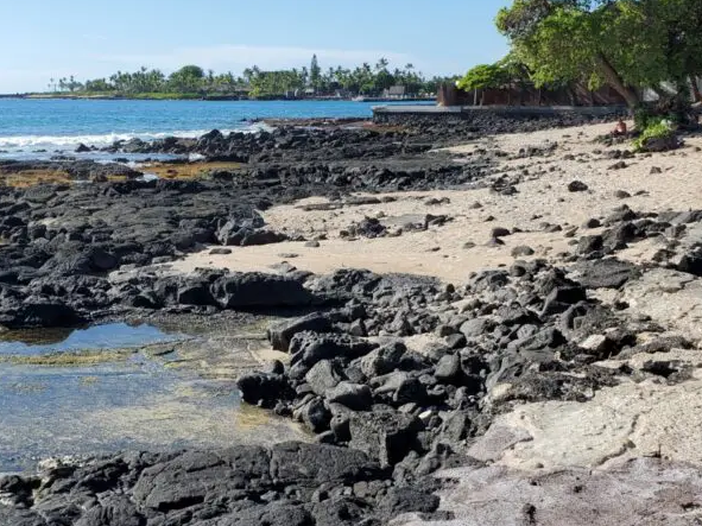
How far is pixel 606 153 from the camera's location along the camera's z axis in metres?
26.2

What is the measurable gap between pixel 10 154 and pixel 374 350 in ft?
126

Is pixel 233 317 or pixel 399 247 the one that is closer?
pixel 233 317

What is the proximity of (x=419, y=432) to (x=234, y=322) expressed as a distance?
15.8 feet

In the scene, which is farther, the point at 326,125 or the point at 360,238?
the point at 326,125

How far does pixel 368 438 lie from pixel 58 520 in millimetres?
2266

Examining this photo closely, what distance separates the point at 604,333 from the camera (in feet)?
22.6

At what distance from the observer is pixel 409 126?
2023 inches

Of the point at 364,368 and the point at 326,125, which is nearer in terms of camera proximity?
the point at 364,368

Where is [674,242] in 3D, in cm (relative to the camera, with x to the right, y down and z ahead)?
(349, -22, 1042)

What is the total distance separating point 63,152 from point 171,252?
30407mm

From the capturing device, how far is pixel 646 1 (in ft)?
102

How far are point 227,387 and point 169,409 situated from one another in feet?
2.30

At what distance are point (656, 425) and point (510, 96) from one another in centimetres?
5290

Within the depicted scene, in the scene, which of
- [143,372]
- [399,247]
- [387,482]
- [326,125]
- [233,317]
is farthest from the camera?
[326,125]

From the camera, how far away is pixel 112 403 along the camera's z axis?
8098mm

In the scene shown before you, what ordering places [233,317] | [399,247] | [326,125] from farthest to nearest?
[326,125] > [399,247] > [233,317]

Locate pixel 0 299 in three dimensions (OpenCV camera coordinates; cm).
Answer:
(-439, 46, 1159)

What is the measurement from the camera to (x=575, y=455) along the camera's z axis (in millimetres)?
4765

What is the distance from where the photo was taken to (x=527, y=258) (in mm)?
12359

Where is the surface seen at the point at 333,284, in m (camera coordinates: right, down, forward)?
(-0.23, 0.27, 12.07)

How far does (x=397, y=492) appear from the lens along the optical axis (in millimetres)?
4781

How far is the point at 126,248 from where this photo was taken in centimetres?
1519
